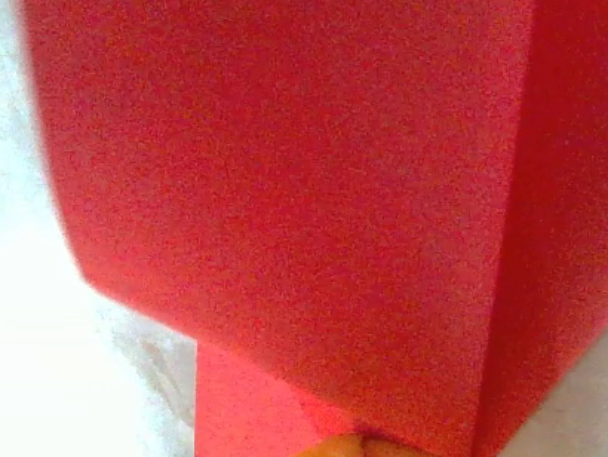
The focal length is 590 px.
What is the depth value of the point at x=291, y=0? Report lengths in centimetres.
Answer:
6.6 centimetres.
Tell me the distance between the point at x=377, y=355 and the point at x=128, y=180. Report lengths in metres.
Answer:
0.063 metres.
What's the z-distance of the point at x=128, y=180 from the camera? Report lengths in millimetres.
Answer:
114 millimetres.
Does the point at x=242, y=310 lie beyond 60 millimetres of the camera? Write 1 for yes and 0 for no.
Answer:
1
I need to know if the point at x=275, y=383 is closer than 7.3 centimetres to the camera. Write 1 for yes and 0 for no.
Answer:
0
